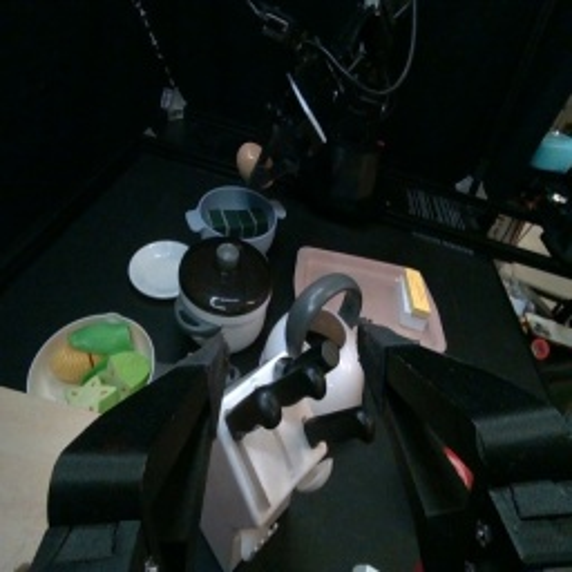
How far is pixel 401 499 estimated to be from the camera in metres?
0.39

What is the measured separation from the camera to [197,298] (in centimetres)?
41.9

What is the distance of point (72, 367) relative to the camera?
0.38m

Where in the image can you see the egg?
[253,161]

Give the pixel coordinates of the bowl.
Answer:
[233,217]

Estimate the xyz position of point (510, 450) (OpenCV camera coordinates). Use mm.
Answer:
(37, 20, 57)

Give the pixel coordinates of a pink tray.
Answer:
[369, 302]

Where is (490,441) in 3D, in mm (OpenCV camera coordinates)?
(34, 19, 58)

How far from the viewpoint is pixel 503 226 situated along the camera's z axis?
0.85m

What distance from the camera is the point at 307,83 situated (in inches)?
19.93

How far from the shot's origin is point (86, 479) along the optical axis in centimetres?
5.9

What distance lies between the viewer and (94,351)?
391mm

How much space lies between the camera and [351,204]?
72.7 cm
